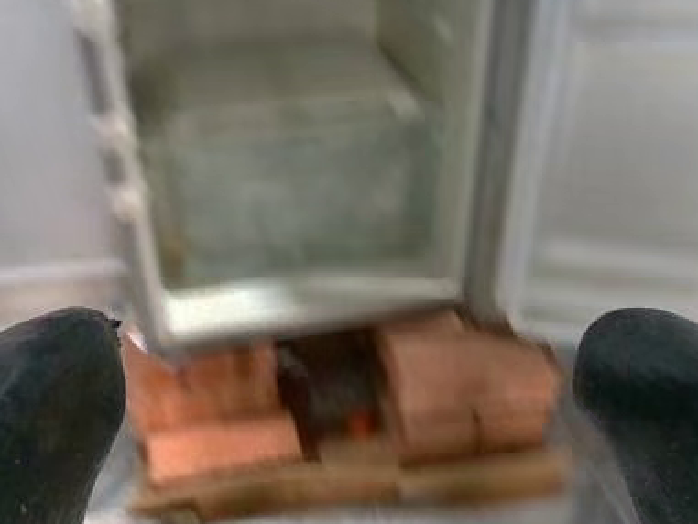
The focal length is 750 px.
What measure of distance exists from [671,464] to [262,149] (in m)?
0.85

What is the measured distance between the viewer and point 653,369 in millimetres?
85

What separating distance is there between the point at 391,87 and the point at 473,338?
339mm

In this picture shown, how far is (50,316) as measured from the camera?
8.8 centimetres

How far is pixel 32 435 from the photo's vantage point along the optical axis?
70 mm

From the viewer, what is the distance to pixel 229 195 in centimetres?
92.8

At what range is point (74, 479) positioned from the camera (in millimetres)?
83

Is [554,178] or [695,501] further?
[554,178]

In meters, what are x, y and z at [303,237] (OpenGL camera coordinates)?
(-0.063, 0.031, -0.991)

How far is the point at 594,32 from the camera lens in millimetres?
726

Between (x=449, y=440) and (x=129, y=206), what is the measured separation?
1.637 ft

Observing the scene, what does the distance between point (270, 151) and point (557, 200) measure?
0.34m

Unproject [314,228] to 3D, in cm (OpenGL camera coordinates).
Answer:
(-4.8, 4.3, -98.8)

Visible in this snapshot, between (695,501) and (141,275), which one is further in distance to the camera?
(141,275)

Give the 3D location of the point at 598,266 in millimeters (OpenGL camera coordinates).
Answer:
(280, -6, -854)

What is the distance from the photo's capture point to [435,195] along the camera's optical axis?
3.288 feet

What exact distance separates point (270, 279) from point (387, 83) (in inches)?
11.66

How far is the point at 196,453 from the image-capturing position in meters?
0.97

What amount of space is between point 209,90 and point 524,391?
0.55 metres

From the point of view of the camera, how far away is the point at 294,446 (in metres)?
0.98

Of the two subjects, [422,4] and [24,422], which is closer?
[24,422]
